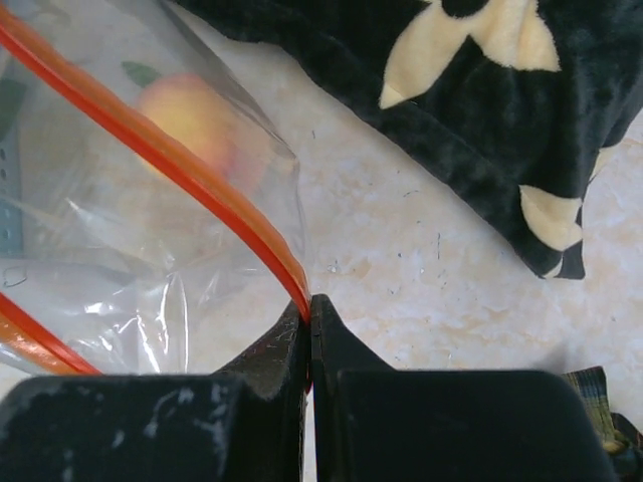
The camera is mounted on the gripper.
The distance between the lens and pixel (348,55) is 272 mm.
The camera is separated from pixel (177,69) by 329 mm.
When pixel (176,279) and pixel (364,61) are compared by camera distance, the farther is pixel (176,279).
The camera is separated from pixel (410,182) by 361 mm.
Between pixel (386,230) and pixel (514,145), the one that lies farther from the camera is pixel (386,230).
